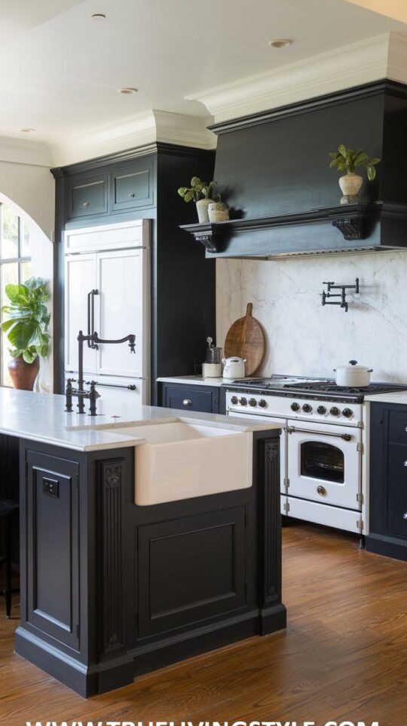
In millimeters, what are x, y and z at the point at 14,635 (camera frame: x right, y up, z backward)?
(-802, -1157, -3398)

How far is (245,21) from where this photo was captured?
163 inches

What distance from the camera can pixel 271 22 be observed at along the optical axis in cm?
416

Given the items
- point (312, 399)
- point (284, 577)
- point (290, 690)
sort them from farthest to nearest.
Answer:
point (312, 399) > point (284, 577) > point (290, 690)

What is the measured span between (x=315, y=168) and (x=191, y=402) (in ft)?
6.34

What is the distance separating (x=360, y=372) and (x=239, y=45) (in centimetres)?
207

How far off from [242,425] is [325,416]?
1.57 meters

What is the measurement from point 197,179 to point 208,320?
4.12ft

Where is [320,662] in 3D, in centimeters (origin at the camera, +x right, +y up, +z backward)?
(46, -117, -313)

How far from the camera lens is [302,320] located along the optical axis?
5856 mm

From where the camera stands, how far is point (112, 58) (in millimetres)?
4758

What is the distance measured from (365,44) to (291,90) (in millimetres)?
685

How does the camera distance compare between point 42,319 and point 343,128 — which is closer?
point 343,128

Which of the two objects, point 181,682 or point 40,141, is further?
point 40,141

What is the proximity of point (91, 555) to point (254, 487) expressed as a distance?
817 mm

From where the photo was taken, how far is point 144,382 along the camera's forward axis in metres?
6.24

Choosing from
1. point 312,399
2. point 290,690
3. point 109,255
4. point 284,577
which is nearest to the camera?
point 290,690

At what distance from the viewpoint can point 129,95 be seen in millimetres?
5575

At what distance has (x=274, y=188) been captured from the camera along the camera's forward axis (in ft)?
17.2

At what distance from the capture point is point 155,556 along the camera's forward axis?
3069mm

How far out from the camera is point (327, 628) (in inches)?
138

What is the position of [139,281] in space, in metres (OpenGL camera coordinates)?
(-0.50, 0.64, -6.22)

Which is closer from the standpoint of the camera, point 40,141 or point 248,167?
point 248,167
